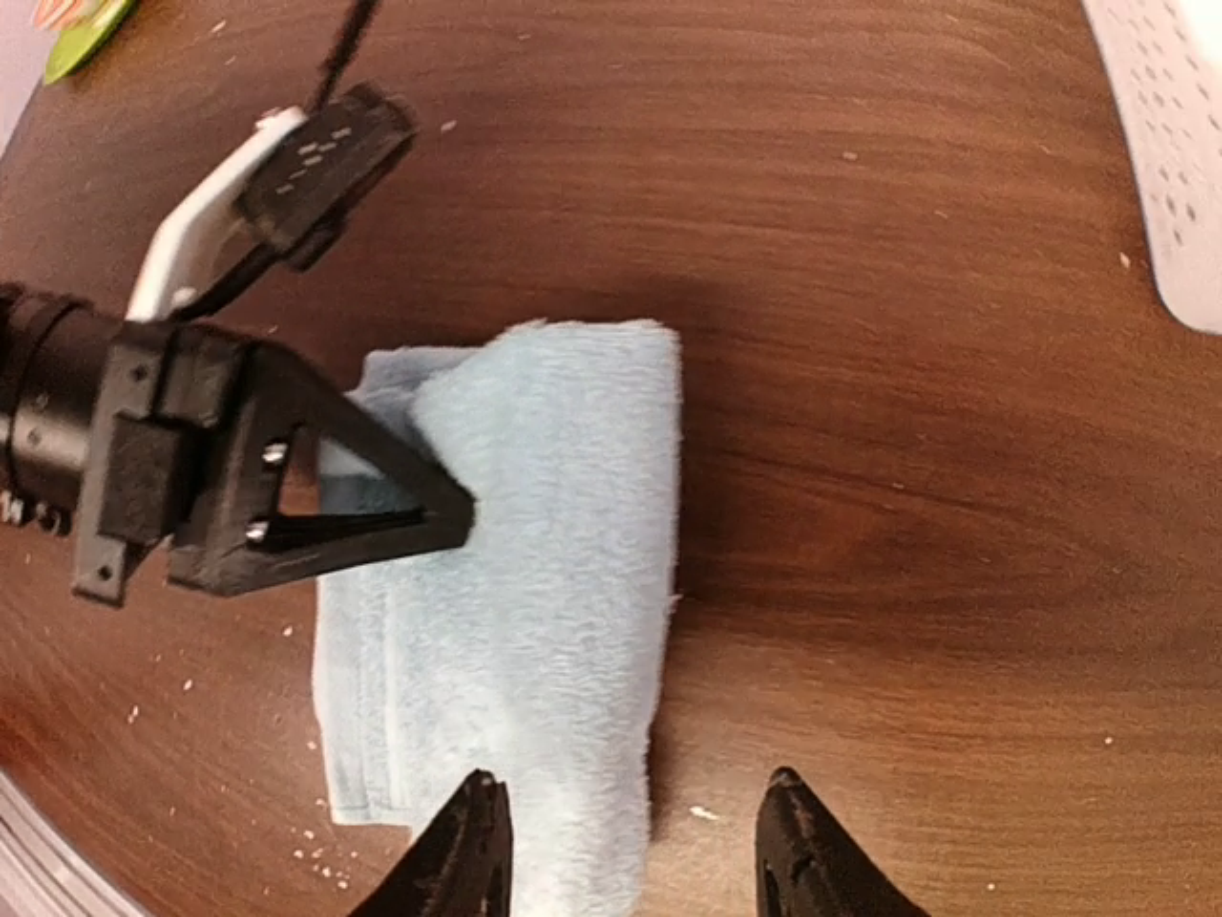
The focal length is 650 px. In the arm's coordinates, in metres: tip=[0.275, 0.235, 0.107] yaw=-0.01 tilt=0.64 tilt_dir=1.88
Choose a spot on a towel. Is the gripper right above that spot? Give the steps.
Towel: pixel (503, 654)
Where the gripper would land: (704, 693)
Gap right in the image ≈ -0.049 m
Gap up in the image ≈ 0.017 m
Image right, in the arm's axes = (cos(yaw), sin(yaw)) = (cos(-0.01), sin(-0.01)) = (1.000, -0.010)
Image up, in the arm's axes = (-sin(yaw), cos(yaw)) = (0.010, 1.000)
Move = gap right · image right + gap up · image up = -0.049 · (1.000, -0.010) + 0.017 · (0.010, 1.000) = (-0.049, 0.017) m
Goal = tip + move = (0.275, 0.235) + (-0.049, 0.017) = (0.226, 0.252) m
Distance to move = √((-0.049)² + 0.017²) = 0.052 m
Lined up (within 0.02 m)? 0.052 ≥ 0.02, so no
